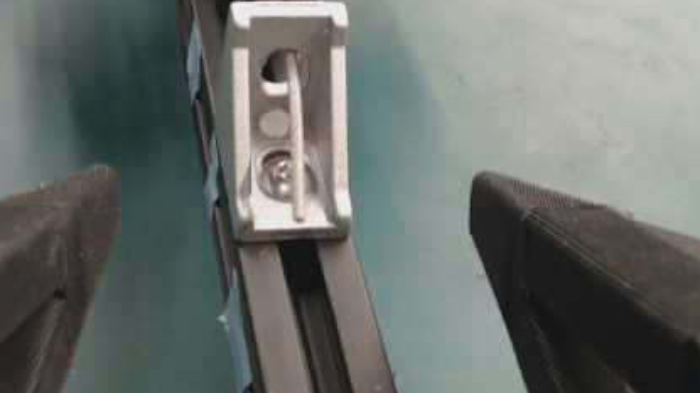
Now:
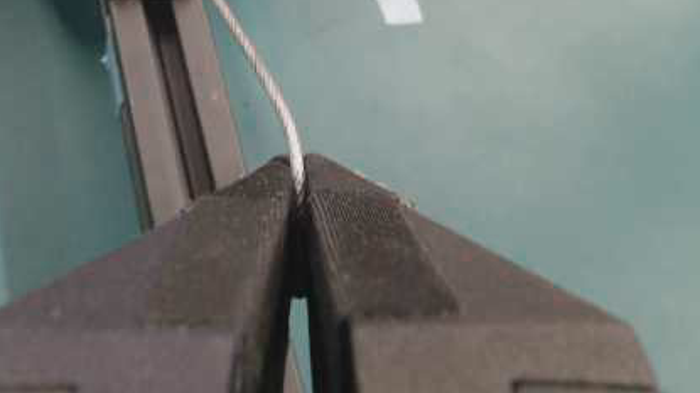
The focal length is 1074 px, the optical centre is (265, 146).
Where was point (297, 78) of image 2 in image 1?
[455, 340]
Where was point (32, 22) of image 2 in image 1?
[129, 258]
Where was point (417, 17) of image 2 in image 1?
hidden
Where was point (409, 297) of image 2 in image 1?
on the gripper
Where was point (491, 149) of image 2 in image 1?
out of view
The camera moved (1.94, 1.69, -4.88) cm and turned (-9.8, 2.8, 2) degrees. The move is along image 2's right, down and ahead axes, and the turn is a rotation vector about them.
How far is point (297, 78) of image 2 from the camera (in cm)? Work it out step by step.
Match in image 1: (455, 340)
Lens distortion: small
With the camera's turn undone = (455, 340) rotated by (9.8, -2.8, -2) degrees = (402, 148)
Shift in x = 402 - 297 = 105 px
Pixels from centre = 402 - 265 = 137 px
Depth = (focal length × move right - pixels from centre × move ahead) / shift = (1074 × 1.94 - 137 × (-4.88)) / 105 = (2083.56 - (-668.56)) / 105 = 2752.12 / 105 = 26.2 cm
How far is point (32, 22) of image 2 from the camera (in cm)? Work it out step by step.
Match in image 1: (129, 258)
Lens distortion: small
With the camera's turn undone = (129, 258) rotated by (9.8, -2.8, -2) degrees = (77, 80)
Shift in y = 80 - 22 = 58 px
Pixels from centre = 80 - 146 = -66 px
Depth = (focal length × move down - pixels from centre × move ahead) / shift = (1074 × 1.69 - (-66) × (-4.88)) / 58 = (1815.06 - 322.08) / 58 = 1492.98 / 58 = 25.7 cm
